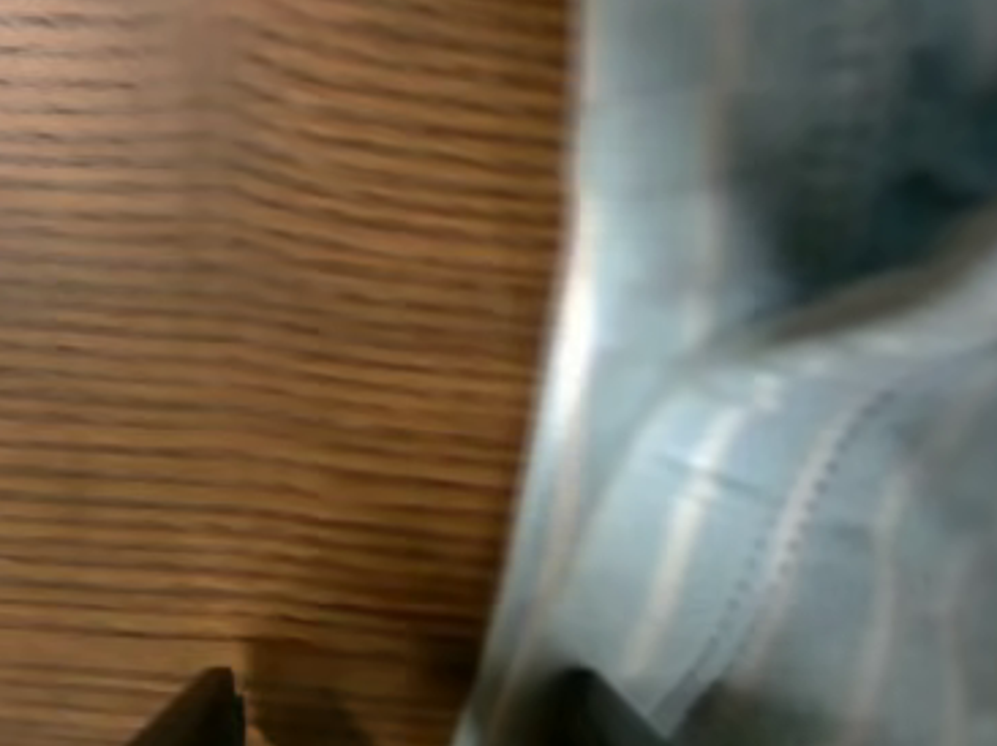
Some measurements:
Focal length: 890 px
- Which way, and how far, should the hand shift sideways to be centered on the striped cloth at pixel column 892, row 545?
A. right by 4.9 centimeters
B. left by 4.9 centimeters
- A
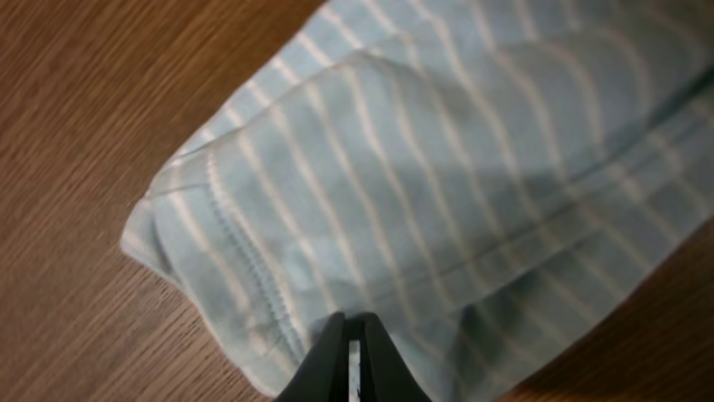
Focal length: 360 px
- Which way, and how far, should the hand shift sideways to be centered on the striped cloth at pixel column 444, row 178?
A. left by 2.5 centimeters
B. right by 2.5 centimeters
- B
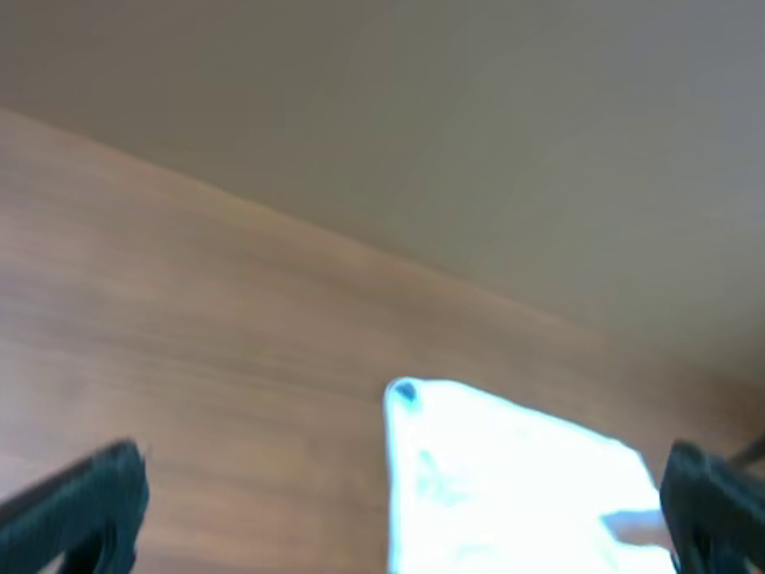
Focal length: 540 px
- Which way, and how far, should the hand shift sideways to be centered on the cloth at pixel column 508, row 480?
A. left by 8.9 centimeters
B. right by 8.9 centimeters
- B
